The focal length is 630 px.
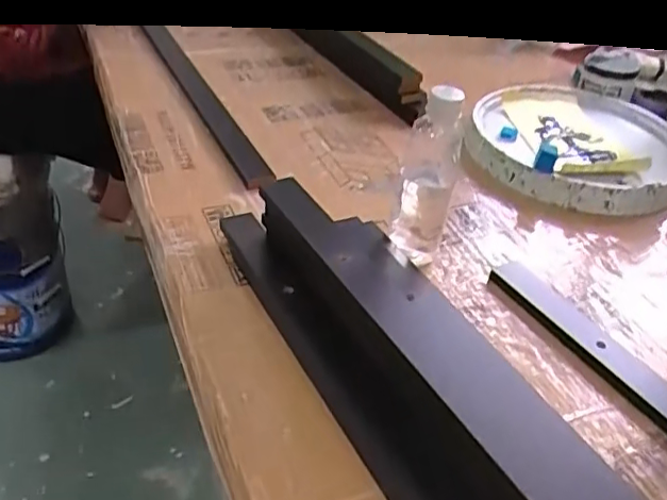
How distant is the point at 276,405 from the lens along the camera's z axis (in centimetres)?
46.9

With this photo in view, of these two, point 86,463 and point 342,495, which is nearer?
point 342,495

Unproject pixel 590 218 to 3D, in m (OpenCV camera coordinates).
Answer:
(0.291, -0.035, 0.703)

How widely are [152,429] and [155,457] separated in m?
0.05

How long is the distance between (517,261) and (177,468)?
0.83m

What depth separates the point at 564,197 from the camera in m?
0.71

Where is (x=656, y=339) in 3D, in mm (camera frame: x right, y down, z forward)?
(297, 83, 571)

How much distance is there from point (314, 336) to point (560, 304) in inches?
9.53

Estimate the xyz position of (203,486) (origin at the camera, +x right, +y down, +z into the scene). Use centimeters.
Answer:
(-23.8, 43.4, 115.3)

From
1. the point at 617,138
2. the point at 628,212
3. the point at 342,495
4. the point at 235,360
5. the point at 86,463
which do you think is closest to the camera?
the point at 342,495

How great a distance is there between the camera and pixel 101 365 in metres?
1.25

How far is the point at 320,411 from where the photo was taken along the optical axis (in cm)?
46.6

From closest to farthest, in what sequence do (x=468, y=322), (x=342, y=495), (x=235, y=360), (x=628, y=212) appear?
(x=342, y=495) → (x=235, y=360) → (x=468, y=322) → (x=628, y=212)

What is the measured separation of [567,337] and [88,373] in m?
0.98

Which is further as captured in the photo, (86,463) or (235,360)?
(86,463)

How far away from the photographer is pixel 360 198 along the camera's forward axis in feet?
2.32

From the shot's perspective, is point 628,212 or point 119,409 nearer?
point 628,212

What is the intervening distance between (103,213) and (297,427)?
2.709ft

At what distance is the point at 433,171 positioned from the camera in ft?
1.93

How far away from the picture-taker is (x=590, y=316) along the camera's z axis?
0.58 m

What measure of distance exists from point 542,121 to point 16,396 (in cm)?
113.8

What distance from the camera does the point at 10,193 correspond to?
96.4 cm

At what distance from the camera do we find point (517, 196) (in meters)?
0.73
